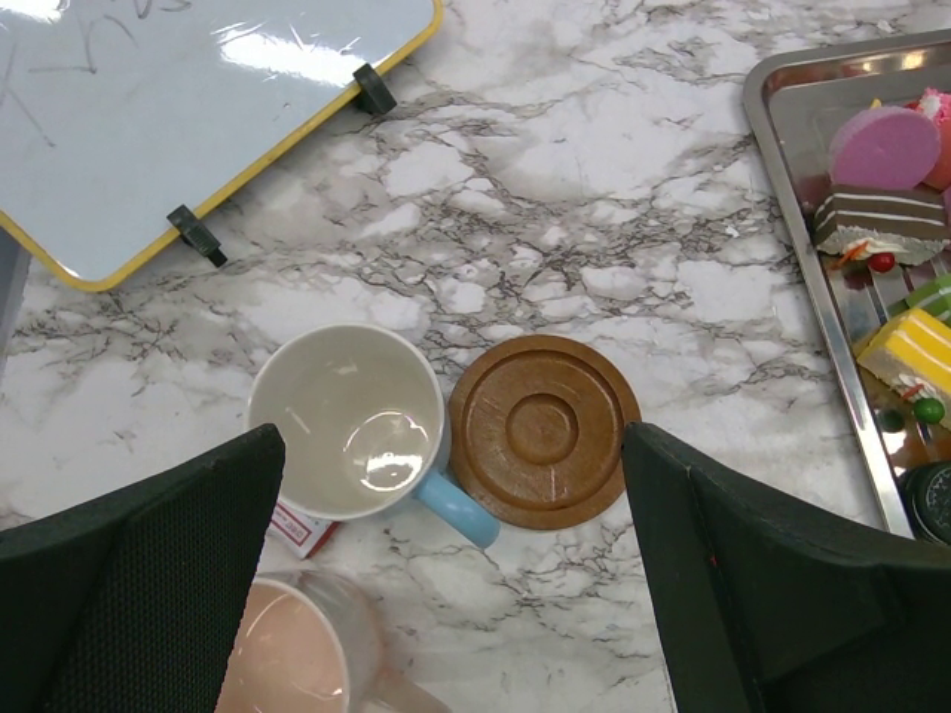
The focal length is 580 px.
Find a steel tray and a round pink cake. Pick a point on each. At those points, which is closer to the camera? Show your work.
Steel tray: at (800, 95), depth ≈ 39.1 cm
Round pink cake: at (886, 147), depth ≈ 33.2 cm
Comparison: 33.2 < 39.1
Answer: round pink cake
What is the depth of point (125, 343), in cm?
36.2
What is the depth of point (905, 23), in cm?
40.6
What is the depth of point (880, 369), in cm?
32.1
